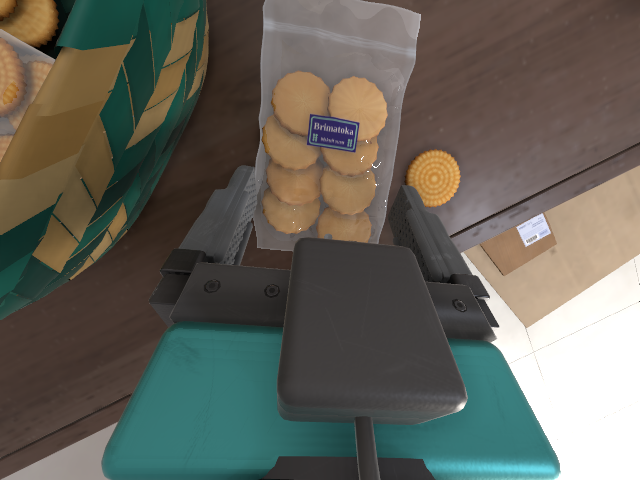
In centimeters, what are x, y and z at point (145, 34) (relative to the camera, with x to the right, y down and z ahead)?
(-5.8, -6.8, 7.5)

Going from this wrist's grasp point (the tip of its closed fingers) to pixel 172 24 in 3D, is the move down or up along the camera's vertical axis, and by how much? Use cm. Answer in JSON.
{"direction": "up", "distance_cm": 4.9}

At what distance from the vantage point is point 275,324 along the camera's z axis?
62 mm

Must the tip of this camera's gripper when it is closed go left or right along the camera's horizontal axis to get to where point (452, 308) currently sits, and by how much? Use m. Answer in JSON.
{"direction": "right", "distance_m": 0.038}

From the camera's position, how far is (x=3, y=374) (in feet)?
0.602

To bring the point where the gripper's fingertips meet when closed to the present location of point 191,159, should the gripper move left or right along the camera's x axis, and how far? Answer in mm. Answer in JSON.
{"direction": "left", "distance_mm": 98}

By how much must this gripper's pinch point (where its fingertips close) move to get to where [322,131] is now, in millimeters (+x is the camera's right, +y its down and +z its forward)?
(-3, -43, -1)

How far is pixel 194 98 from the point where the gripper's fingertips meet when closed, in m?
0.102

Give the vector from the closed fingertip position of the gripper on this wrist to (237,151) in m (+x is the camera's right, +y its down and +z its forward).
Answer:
(-0.065, -0.033, 0.010)

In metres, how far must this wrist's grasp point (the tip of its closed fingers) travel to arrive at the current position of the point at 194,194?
0.099

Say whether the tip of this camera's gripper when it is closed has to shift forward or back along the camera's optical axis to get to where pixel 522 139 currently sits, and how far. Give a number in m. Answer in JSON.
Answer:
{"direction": "forward", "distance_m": 0.022}

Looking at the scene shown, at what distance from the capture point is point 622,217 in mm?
1043

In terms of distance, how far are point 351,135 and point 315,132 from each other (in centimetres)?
2.5

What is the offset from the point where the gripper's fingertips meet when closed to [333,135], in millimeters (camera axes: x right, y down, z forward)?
(5, -40, 0)

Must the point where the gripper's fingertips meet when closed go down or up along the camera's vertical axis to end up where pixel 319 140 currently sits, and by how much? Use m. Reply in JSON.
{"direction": "up", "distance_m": 0.037}

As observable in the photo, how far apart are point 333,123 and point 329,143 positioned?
0.043ft

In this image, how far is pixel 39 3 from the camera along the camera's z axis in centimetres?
12.7

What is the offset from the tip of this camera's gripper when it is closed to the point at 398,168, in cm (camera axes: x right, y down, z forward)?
(5.6, -2.4, 2.0)

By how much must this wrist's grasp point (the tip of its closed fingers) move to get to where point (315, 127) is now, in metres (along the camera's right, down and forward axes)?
(-0.008, -0.045, -0.001)
